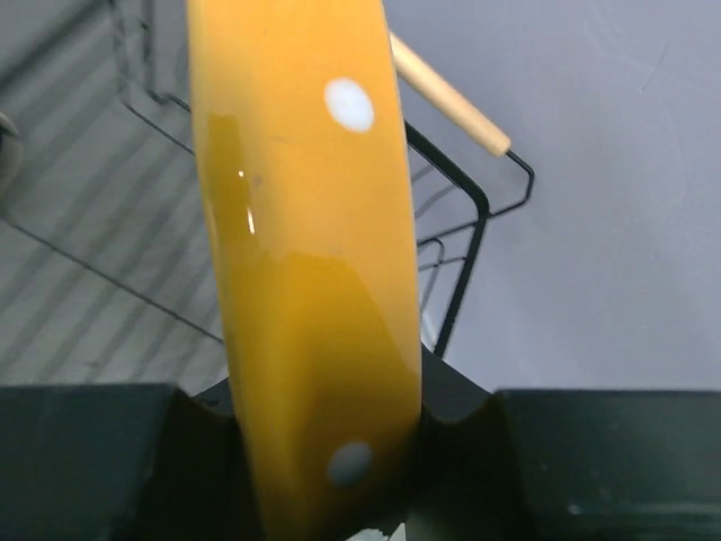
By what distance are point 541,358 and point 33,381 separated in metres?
0.413

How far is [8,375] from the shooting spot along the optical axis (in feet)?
1.045

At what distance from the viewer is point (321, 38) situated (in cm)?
6.0

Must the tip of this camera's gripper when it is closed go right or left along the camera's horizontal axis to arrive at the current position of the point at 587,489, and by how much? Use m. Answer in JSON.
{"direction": "right", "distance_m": 0.018}

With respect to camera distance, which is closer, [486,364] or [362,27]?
[362,27]

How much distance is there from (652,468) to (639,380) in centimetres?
35.7

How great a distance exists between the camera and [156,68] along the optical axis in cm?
41.1

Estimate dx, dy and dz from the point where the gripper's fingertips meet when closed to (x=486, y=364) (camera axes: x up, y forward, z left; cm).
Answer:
(-8.0, 30.9, -13.2)

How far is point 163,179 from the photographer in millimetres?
394

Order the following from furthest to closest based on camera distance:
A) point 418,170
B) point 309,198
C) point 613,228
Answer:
point 418,170, point 613,228, point 309,198

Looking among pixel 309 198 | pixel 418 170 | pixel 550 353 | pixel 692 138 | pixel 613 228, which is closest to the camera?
pixel 309 198

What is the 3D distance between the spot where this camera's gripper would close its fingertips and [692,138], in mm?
238

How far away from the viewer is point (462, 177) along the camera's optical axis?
0.364m

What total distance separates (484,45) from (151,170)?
0.301 meters

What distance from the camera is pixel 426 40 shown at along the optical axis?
15.34 inches

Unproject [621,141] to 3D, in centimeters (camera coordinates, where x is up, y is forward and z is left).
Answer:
(8.3, 28.4, -16.8)

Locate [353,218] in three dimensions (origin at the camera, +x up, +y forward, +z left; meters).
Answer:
(0.007, 0.060, 0.001)

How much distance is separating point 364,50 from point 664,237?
11.50 inches

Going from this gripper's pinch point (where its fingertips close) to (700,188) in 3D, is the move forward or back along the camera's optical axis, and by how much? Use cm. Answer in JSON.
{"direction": "forward", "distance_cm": 10.8}

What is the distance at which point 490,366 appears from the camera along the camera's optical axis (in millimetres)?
455

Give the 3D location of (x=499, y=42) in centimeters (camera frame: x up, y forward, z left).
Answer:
(17.3, 33.2, -10.4)

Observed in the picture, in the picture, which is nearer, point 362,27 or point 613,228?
point 362,27

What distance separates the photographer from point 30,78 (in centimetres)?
36.4

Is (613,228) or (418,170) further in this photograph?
(418,170)

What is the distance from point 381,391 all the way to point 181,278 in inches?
14.08

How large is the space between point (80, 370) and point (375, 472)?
1.156ft

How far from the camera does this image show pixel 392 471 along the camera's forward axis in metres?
0.056
